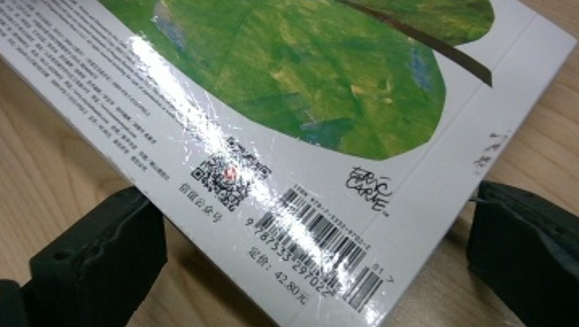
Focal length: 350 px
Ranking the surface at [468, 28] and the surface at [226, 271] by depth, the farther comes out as the surface at [468, 28].
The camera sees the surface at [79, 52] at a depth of 10 centimetres.
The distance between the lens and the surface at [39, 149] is 13 centimetres.
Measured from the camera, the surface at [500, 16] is 10 centimetres away.
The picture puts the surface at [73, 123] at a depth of 9 centimetres.
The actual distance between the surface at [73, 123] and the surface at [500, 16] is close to 12 centimetres.
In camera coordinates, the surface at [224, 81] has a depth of 9 centimetres.
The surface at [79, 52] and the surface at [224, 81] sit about 5 centimetres from each other.
